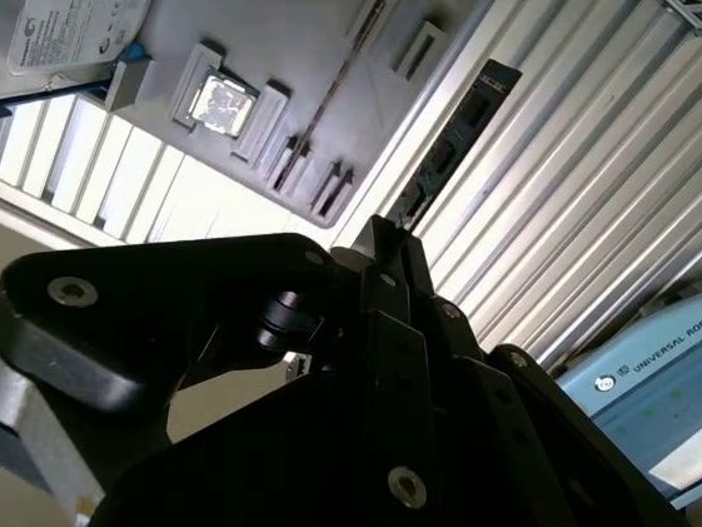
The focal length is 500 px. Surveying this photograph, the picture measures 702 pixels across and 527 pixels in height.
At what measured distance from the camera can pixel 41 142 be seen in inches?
13.95

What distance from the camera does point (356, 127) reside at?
0.34m

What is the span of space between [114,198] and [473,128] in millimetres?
311

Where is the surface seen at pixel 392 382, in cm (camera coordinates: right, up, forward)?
(0.7, -1.9, 8.0)

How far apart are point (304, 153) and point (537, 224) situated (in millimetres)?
184

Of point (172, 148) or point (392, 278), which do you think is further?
point (172, 148)

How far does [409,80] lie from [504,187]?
107mm

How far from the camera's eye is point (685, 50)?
1.041 feet

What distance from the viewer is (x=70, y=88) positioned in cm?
27.2

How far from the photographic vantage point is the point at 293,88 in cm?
32.8

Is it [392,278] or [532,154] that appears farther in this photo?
[532,154]

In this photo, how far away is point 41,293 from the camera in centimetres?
7.1

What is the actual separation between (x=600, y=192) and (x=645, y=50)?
0.10 meters

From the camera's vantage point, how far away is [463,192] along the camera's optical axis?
0.36m

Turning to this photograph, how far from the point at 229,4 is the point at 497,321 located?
0.31 meters

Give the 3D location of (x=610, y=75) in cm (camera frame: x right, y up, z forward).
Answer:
(17.4, 12.6, 32.6)

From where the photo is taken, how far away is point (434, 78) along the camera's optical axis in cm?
32.9

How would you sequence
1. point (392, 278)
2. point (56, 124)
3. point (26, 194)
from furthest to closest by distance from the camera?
point (26, 194) → point (56, 124) → point (392, 278)

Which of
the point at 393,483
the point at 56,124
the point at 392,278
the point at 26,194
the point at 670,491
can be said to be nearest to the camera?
the point at 393,483

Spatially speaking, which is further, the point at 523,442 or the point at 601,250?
the point at 601,250

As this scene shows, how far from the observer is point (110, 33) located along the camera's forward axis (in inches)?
10.85

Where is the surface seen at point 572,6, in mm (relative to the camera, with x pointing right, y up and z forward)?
(140, 162, 308)

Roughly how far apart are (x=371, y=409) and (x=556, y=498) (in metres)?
0.03
